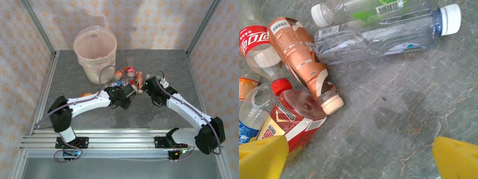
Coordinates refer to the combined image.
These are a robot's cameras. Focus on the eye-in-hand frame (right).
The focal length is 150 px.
| more distant of the white cap at pixel (x=451, y=20) / the brown bottle at pixel (x=300, y=56) | brown bottle |
| more distant of the surface at (x=412, y=28) / the surface at (x=377, y=16) | surface at (x=377, y=16) |
| more distant of the surface at (x=451, y=173) / the surface at (x=342, y=14) | surface at (x=342, y=14) |
| dist the red-labelled bottle at pixel (x=295, y=119) to the surface at (x=412, y=28) (m) | 0.18 |
| lens-to-red-labelled bottle at pixel (x=295, y=119) distance (m) | 0.19 |
| the surface at (x=401, y=85) depth estimate (m) | 0.21 |
| true distance the white cap at pixel (x=451, y=20) to the brown bottle at pixel (x=300, y=56) (m) | 0.20 |
